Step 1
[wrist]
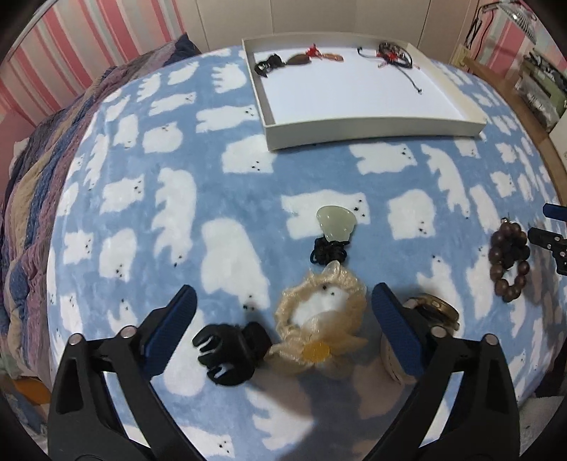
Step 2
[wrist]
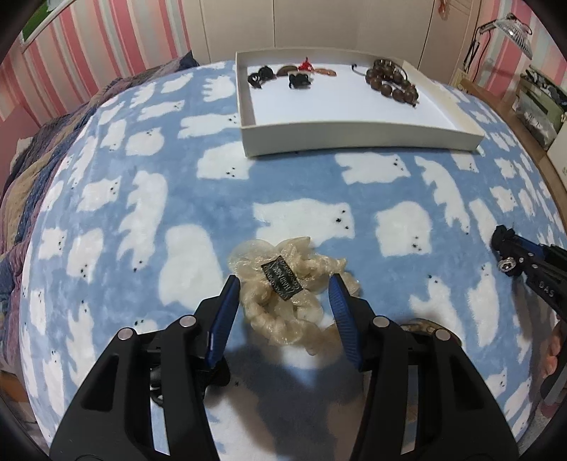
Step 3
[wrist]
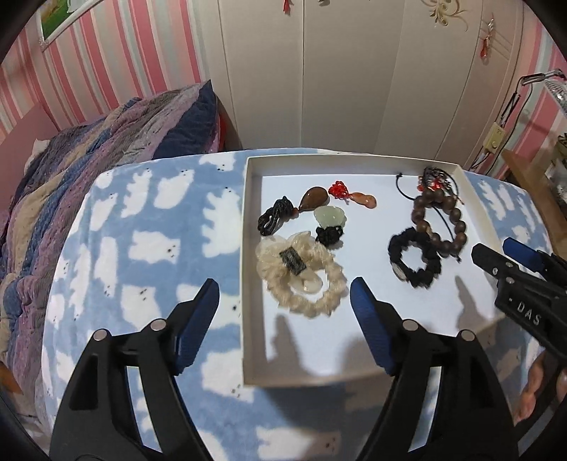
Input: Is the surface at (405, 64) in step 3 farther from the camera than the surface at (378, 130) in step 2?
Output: yes
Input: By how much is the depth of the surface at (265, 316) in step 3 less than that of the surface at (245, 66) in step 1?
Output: 79 mm
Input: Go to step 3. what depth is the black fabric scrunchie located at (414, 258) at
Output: 217 mm
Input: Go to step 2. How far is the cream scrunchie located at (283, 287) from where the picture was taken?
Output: 123 mm
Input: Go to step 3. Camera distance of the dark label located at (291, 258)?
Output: 198 mm
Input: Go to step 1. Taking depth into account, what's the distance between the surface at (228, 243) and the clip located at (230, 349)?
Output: 87 mm
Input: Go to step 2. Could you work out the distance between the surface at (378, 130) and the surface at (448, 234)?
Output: 119 mm
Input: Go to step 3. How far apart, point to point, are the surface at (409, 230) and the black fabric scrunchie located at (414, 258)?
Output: 37 mm
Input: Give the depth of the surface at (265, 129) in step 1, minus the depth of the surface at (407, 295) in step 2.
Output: 40 mm
